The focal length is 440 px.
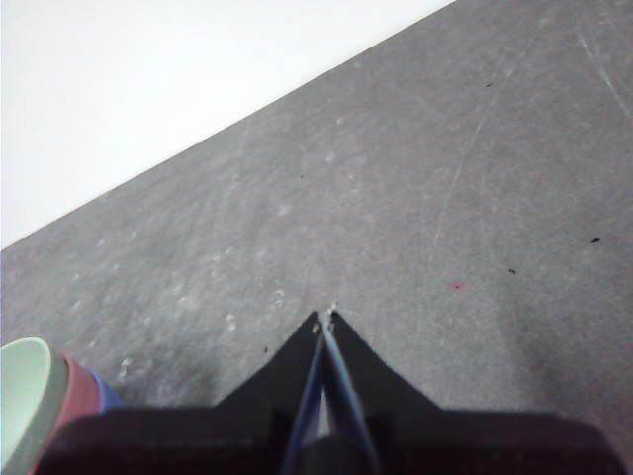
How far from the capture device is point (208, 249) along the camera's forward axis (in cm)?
51.6

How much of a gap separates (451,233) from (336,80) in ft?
1.365

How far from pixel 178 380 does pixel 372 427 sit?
35.5cm

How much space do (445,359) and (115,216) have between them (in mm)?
644

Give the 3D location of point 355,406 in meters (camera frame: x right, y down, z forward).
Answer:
(0.006, 0.031, 0.080)

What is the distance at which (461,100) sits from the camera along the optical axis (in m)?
0.466

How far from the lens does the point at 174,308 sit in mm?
465

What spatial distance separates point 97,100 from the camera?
748mm

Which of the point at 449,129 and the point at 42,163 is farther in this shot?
the point at 42,163

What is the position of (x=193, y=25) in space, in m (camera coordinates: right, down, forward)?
(-0.199, -0.320, 0.679)

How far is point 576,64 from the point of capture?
1.351 feet

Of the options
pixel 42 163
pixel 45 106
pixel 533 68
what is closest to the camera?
pixel 533 68

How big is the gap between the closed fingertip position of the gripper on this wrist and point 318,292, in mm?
240

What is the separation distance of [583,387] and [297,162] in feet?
1.326

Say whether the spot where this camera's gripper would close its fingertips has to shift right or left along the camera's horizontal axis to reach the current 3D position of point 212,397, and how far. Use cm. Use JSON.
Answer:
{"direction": "left", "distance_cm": 8.8}

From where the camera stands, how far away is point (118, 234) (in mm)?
685

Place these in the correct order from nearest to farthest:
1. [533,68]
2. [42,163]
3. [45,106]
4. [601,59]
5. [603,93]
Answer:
[603,93], [601,59], [533,68], [45,106], [42,163]

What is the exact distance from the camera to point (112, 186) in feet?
2.821

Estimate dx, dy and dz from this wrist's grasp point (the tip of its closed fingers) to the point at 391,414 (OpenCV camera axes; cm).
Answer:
(0.9, -0.1, -7.2)

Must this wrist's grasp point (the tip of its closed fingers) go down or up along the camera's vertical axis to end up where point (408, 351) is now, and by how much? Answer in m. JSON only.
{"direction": "down", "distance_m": 0.050}

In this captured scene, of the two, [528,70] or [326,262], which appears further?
[528,70]

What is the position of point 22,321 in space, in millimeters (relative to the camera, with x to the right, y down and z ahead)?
(-430, 121, 637)

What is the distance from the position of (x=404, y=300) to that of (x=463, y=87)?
277mm

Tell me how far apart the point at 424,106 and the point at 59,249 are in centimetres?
64.9

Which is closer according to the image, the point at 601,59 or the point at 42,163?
the point at 601,59

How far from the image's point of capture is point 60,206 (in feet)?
2.903

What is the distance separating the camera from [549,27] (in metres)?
0.479
